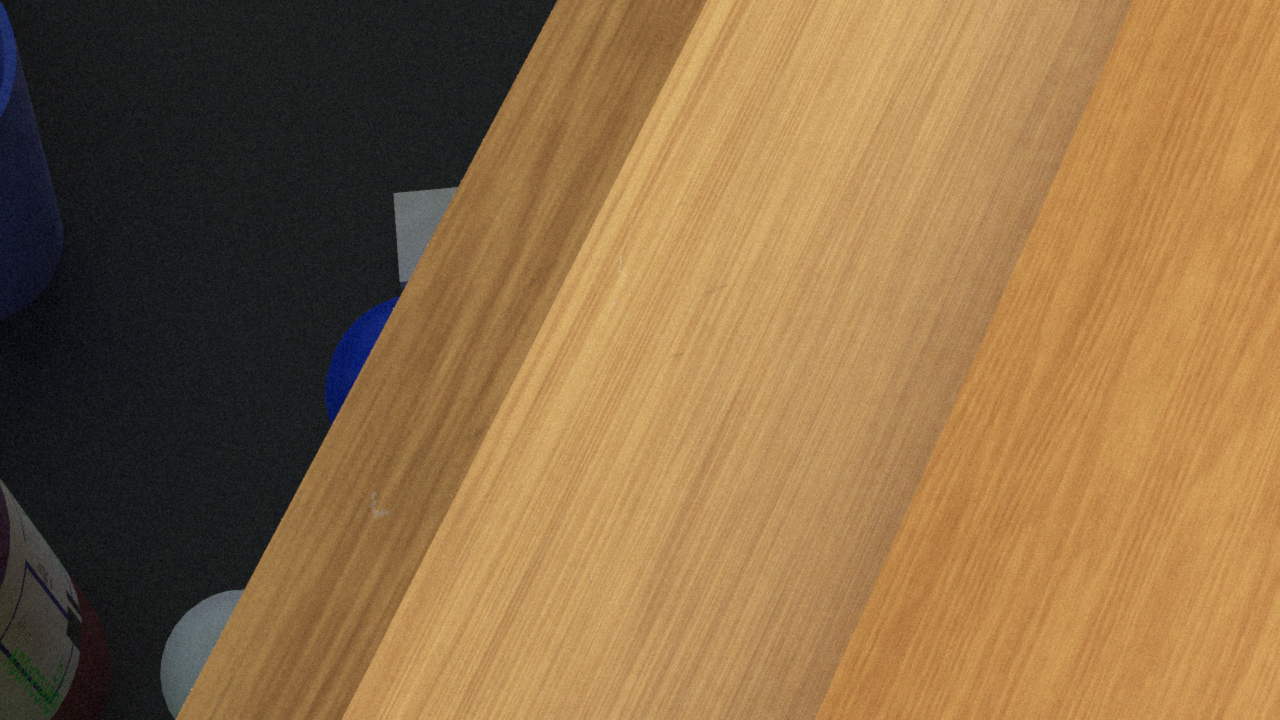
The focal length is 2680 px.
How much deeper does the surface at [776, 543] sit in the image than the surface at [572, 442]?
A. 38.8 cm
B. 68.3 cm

A

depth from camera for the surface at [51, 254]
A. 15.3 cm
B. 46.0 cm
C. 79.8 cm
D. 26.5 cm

C

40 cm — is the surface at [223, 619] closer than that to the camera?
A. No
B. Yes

A

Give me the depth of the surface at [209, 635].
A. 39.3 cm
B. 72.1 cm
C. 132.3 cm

B

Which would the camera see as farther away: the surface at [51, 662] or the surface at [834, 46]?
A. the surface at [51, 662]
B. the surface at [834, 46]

A

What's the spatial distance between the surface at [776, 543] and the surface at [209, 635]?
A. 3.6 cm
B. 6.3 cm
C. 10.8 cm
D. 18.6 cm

D

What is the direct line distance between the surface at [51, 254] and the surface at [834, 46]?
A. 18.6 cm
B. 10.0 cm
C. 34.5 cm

C

